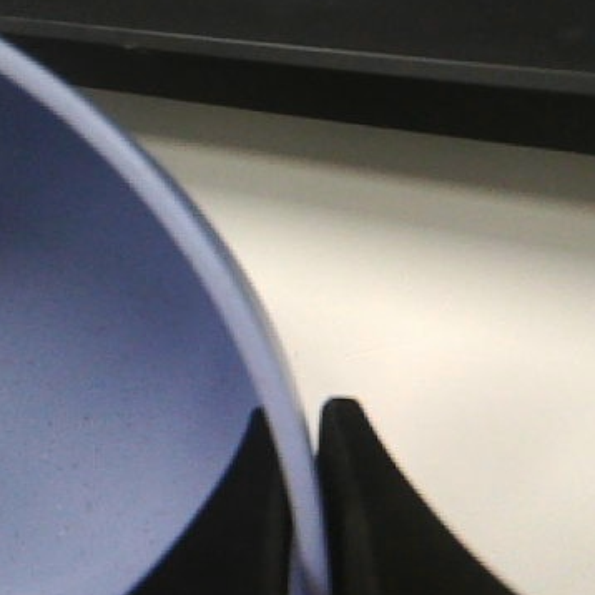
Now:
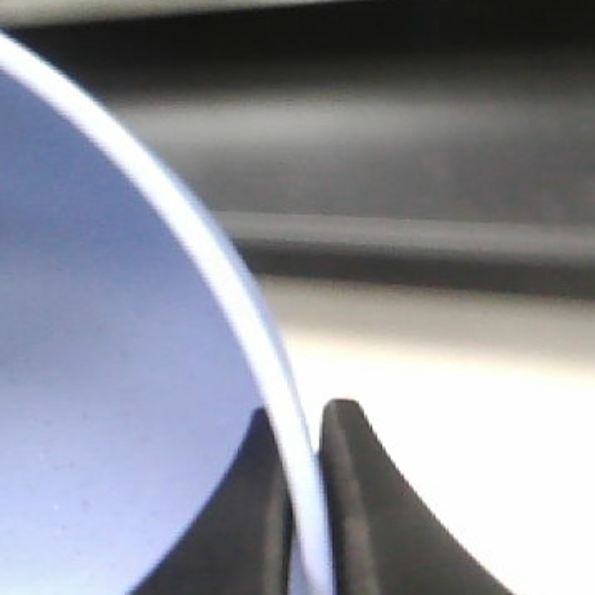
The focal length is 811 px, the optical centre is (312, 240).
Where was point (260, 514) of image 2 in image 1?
on the gripper
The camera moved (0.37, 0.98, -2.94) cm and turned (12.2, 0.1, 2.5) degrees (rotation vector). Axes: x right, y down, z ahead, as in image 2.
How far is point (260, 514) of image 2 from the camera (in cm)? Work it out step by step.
Same point in image 1: it moves with the camera, so can't triangulate
Estimated depth: about 8.3 cm
